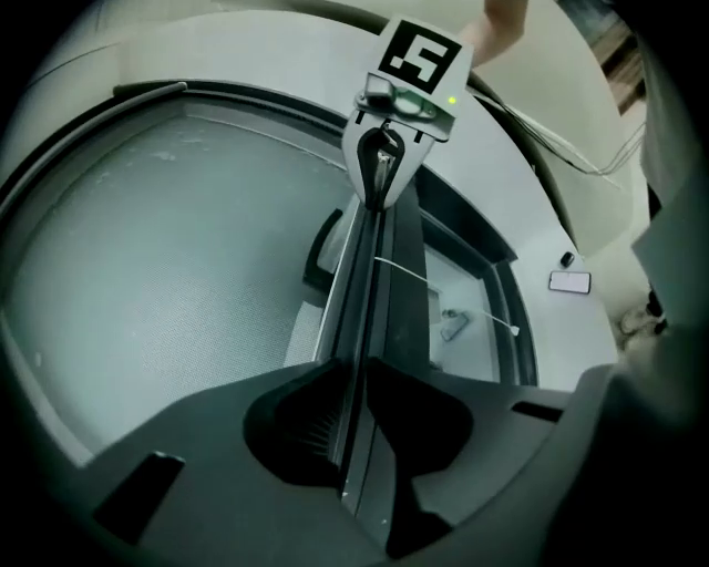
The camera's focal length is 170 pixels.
point x=391, y=197 depth (millimeters) = 179
point x=461, y=148 depth from viewpoint (millimeters) = 351
distance from camera to point x=481, y=301 (millimeters) = 650
larger camera distance point x=492, y=227 or point x=455, y=160 = point x=492, y=227
sensor-to-point x=413, y=155 distance (millimeters) = 143
camera-to-point x=356, y=164 distance (millimeters) = 166
est. distance point x=481, y=301 to point x=492, y=227 (millimeters) = 329
